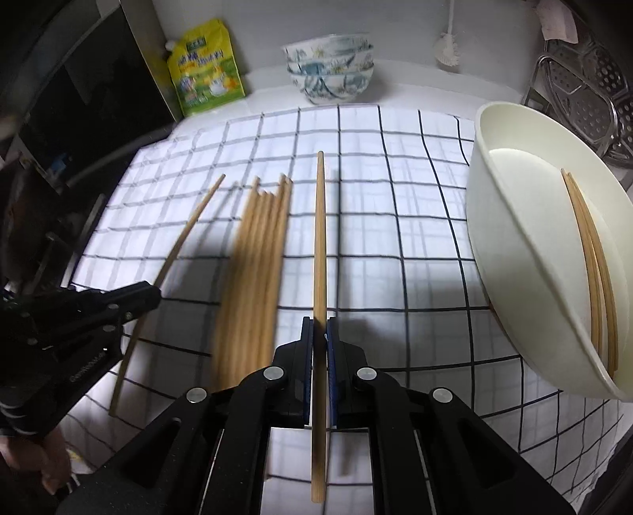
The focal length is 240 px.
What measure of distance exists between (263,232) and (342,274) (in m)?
0.072

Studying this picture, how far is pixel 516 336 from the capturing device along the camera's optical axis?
11.2 cm

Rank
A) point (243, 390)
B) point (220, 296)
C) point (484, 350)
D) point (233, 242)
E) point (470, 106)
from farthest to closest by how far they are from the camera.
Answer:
point (470, 106) > point (233, 242) > point (220, 296) > point (484, 350) > point (243, 390)

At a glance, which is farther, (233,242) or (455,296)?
(233,242)

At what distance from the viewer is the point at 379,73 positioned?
0.305 metres

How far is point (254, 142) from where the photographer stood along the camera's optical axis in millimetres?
249

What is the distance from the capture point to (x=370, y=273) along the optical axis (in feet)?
0.553

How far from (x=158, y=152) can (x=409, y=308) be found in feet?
1.247

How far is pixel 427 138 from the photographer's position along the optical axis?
22.5 cm

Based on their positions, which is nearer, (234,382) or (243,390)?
(243,390)

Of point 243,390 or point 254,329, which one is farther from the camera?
point 254,329

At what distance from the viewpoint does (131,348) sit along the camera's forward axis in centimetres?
13.7

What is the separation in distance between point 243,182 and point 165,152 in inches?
6.81

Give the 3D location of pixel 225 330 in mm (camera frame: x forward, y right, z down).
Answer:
(159, -65, 42)

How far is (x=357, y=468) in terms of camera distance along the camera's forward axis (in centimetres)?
11.2

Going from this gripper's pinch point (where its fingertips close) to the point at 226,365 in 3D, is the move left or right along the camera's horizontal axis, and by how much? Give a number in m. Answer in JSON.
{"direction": "left", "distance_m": 0.063}

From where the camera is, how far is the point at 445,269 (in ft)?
0.535

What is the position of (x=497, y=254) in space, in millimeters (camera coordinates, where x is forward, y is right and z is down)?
(114, 106, -9)

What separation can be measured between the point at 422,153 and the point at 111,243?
0.371m

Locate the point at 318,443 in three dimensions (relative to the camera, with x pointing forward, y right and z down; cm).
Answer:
(9.0, 0.0, 7.8)

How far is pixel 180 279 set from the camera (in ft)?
0.605

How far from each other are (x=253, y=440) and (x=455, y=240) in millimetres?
190

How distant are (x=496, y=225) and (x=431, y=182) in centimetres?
10.9

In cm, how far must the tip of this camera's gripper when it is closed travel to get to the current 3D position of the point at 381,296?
5.6

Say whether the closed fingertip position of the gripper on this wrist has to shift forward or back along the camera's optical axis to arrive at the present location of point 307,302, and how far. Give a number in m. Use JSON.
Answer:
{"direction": "forward", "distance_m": 0.035}

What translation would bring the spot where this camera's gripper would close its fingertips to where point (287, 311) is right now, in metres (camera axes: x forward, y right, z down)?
(0.034, -0.021, -0.009)

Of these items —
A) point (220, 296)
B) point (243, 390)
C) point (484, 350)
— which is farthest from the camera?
point (220, 296)
